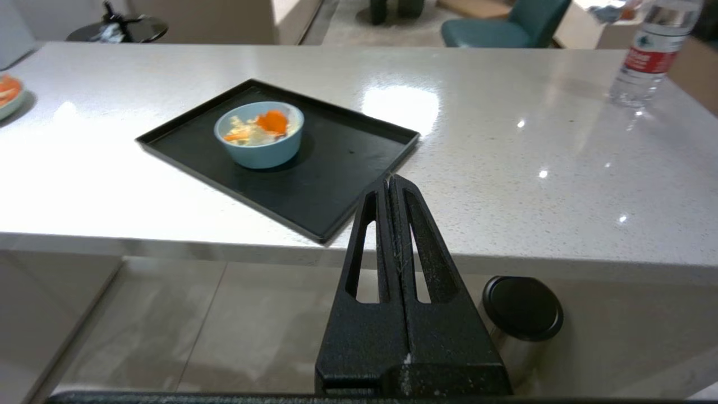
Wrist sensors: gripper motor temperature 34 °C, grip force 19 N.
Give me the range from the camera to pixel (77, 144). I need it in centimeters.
49.3 cm.
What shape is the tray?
The tray is rectangular.
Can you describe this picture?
A black gripper points toward a pale, shiny counter holding a dark tray with a small blue bowl of orange and pale pieces on it, with a clear bottle off to the right.
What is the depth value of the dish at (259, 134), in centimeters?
48.7 cm.
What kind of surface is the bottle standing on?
It is standing on a pale, glossy, speckled countertop.
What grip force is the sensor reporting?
The grip force is 19 N.
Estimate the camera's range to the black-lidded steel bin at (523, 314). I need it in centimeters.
91.4 cm.
